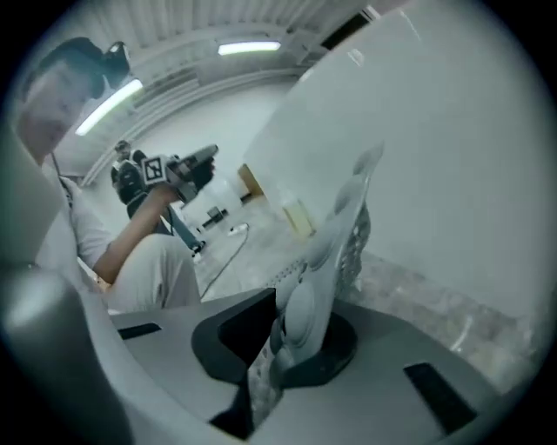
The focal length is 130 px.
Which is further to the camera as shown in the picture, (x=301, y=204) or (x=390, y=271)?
(x=301, y=204)

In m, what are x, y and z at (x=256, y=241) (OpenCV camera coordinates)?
(-0.181, 0.143, 0.993)

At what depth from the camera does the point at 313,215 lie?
25.71 inches

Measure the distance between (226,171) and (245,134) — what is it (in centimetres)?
97.5

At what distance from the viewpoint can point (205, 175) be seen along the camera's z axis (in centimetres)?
33.2

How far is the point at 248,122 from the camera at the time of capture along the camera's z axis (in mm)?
2551

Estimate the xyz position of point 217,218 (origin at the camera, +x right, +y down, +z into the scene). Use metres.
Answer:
(-1.210, -0.078, 2.391)

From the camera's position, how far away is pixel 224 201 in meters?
2.178

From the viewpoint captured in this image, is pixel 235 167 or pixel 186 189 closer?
pixel 186 189

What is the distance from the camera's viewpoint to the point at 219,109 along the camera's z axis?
222.1 centimetres

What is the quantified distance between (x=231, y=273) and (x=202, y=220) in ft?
7.251

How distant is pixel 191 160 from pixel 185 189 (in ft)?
0.248

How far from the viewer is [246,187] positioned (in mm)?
2899

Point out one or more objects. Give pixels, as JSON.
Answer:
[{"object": "white bathtub wall", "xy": [435, 147]}, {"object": "mat", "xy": [335, 252]}]

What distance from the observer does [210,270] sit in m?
0.917

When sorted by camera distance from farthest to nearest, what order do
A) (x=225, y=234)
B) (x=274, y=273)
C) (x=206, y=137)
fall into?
1. (x=206, y=137)
2. (x=225, y=234)
3. (x=274, y=273)

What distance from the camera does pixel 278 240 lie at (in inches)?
34.11

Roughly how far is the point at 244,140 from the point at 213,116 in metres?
0.874
